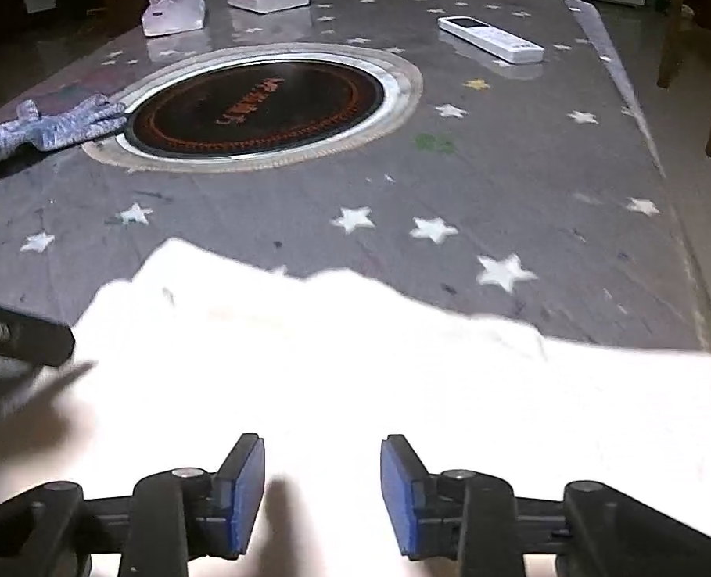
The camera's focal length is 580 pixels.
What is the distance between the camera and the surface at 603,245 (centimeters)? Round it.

That's 31 centimeters.

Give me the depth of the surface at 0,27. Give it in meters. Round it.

Close to 3.83 meters.

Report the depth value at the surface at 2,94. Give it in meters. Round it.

It's 2.82 meters away.

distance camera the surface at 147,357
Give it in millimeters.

228 millimeters from the camera.

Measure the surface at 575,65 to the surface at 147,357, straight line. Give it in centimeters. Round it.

roughly 54 centimeters

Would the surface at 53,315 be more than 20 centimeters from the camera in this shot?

Yes

